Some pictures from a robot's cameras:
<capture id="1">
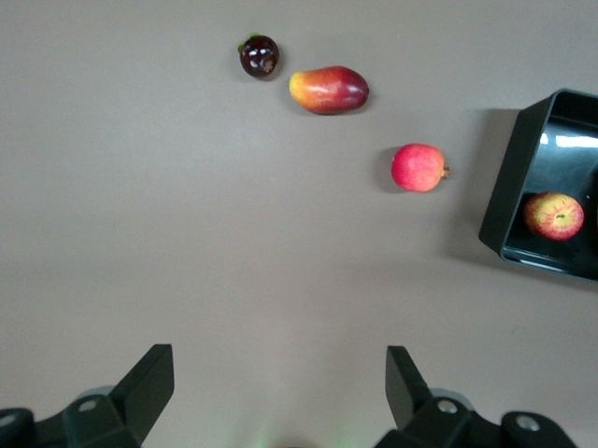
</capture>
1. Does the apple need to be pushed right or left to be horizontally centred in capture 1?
left
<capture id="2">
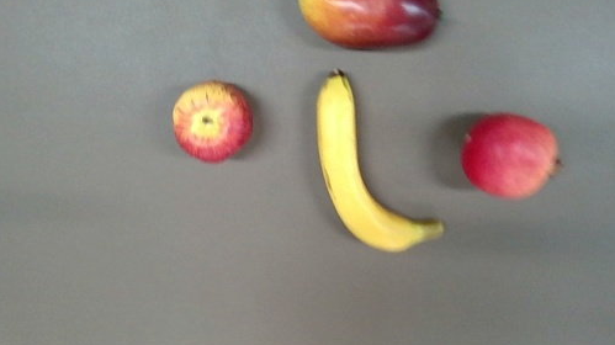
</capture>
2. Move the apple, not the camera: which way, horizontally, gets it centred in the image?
right
